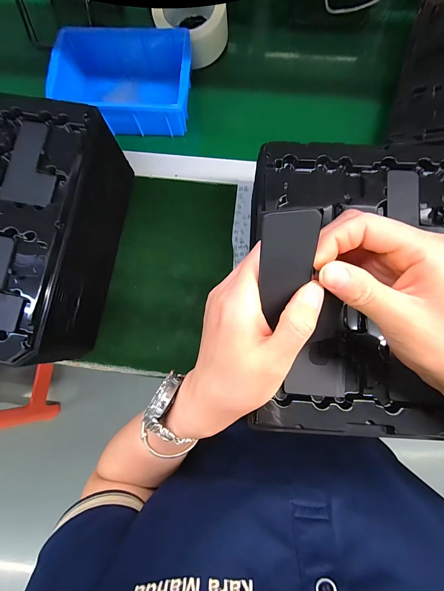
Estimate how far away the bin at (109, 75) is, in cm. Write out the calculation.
Opposite edges: (45, 82), (190, 82)
Real size: about 22.4 cm
Size in pixels = 190 - 45 = 145 px
Focal length: about 280 px
Depth = focal length * real size / size in pixels = 280 * 22.4 / 145 = 43.3 cm
